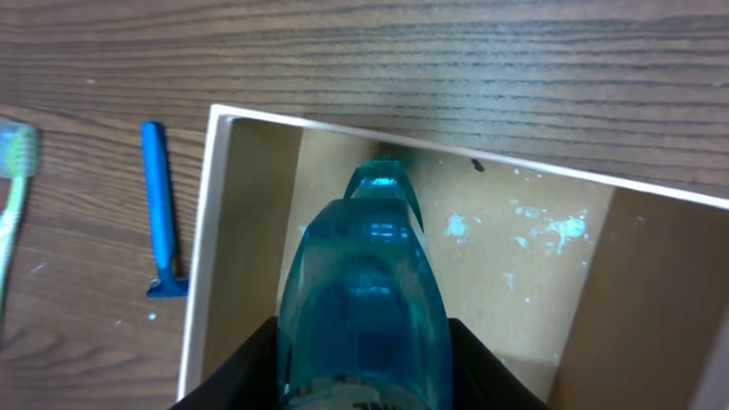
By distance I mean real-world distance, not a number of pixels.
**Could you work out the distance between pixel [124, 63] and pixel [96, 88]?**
1.0 in

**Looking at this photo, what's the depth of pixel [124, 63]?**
9.1 in

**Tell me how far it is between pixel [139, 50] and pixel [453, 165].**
8.1 in

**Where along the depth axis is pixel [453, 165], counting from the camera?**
8.4 in

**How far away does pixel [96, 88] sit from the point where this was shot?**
9.3 in

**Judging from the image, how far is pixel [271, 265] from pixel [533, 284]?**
6.1 in

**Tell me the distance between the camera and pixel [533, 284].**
8.5 in

